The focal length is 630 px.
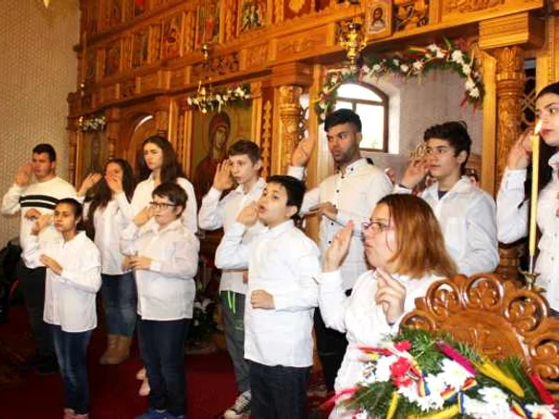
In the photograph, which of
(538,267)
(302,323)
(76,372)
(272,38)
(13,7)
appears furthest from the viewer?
(13,7)

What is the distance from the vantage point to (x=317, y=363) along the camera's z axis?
5.87 meters

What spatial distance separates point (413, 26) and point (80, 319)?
11.0ft

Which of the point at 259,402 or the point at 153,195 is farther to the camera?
the point at 153,195

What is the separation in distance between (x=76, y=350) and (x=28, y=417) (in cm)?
92

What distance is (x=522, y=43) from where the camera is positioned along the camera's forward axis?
14.1 ft

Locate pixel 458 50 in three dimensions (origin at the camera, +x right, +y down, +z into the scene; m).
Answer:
(1.40, -1.25, 4.95)

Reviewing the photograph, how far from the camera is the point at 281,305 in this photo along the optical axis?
3.12 metres

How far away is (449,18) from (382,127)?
149 inches

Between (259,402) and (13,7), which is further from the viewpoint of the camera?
(13,7)

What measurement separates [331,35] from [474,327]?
14.6 ft

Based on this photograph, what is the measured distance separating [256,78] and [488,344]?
5.61m

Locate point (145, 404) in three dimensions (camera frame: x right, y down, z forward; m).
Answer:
(-1.02, 1.48, 4.83)

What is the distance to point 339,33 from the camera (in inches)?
226

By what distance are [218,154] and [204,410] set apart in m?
3.68

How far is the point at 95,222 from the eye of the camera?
238 inches

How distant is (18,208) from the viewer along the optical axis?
5.79m

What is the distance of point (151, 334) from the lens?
4060mm

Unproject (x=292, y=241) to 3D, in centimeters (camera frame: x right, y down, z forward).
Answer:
(7, 17, 329)

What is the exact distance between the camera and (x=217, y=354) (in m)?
6.42

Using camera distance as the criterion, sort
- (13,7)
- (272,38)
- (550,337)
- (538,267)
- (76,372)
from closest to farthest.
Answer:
(550,337) → (538,267) → (76,372) → (272,38) → (13,7)

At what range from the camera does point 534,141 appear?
1.86m

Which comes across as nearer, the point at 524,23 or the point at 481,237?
the point at 481,237
